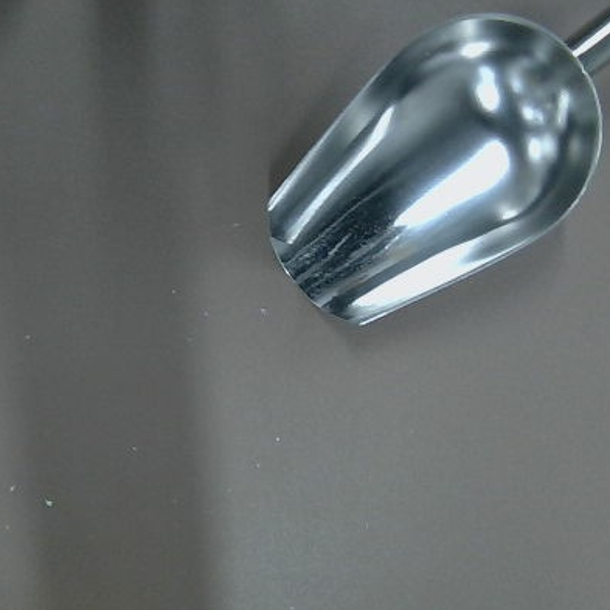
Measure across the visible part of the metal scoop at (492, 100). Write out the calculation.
Actual size ≈ 9.2 cm
Endpoints: (425, 33), (583, 191)
Size in the image = √((583 − 425)² + (191 − 33)²) = 223 px
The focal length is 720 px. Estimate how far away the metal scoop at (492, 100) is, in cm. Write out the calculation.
Depth = focal length × actual size ÷ size in the image = 720 × 9.2 ÷ 223 = 29.7 cm
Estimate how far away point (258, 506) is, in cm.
35.5
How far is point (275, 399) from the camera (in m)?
0.349
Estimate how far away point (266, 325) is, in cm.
34.6
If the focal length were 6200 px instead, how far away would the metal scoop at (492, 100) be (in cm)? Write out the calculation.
Depth = focal length × actual size ÷ size in the image = 6200 × 9.2 ÷ 223 = 255.8 cm
